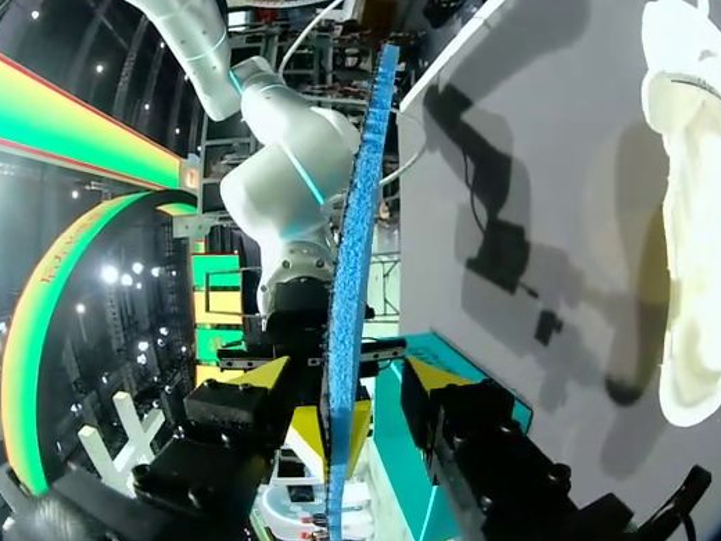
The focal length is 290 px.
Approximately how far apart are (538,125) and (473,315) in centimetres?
33.3

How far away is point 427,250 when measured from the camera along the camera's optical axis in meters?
0.694

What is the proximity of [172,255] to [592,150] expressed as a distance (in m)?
6.723

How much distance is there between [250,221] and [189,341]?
7101 millimetres

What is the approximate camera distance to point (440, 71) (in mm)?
536

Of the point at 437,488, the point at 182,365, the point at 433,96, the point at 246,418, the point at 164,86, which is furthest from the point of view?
the point at 182,365

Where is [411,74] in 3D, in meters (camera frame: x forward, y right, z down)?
(2.372, 0.494, -1.905)

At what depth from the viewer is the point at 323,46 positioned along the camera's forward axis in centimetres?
206.4

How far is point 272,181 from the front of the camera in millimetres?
303

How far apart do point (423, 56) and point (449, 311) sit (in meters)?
2.517

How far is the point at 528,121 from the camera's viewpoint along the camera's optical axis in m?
0.309

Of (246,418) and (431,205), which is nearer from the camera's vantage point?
(246,418)

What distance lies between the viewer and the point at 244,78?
46.5 cm

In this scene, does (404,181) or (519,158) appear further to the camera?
(404,181)

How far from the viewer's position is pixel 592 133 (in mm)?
211

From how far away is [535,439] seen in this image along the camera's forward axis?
30.2 centimetres

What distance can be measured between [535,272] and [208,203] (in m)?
2.324

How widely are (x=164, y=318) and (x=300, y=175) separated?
21.303 ft

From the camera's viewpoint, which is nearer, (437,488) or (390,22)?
(437,488)

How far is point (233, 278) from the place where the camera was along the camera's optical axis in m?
2.445

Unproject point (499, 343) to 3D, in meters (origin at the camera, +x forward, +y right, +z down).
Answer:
(0.410, 0.215, 0.115)

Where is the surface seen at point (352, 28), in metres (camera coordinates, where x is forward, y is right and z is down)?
(2.100, -0.078, -2.298)

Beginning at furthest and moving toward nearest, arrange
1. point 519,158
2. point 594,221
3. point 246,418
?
point 519,158 → point 594,221 → point 246,418
